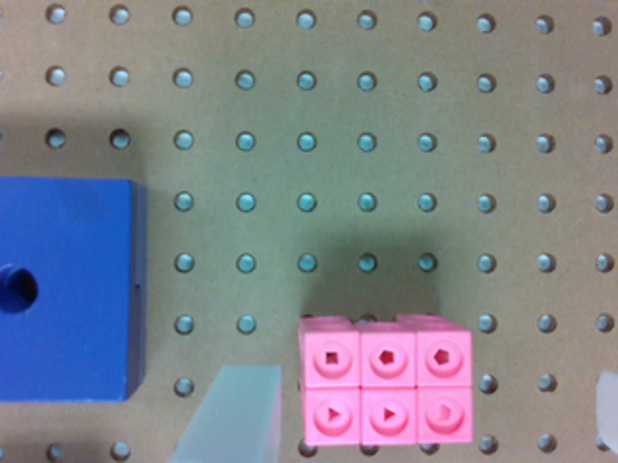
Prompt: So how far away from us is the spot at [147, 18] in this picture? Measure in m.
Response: Its depth is about 0.244 m.

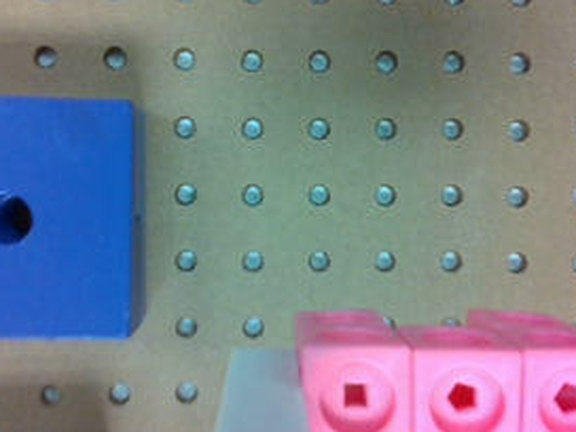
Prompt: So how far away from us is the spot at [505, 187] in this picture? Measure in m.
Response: Its depth is about 0.251 m.

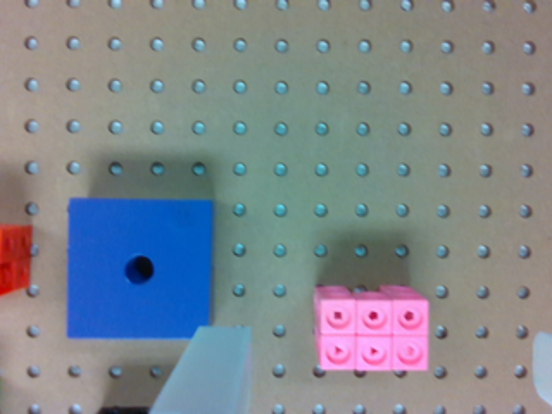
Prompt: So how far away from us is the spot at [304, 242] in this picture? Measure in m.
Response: Its depth is about 0.331 m.

